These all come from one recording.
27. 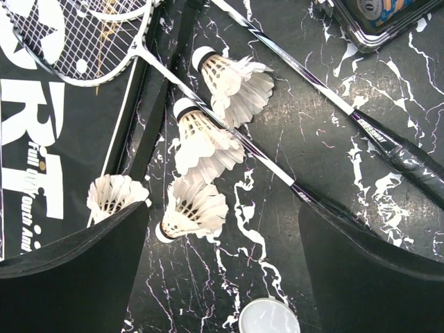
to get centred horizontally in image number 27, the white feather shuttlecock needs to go right.
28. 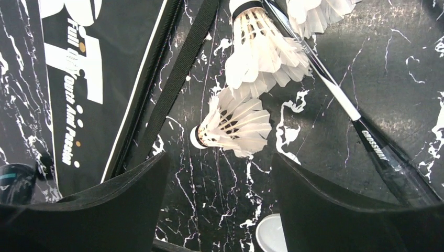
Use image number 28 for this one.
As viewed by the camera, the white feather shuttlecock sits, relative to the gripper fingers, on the right.
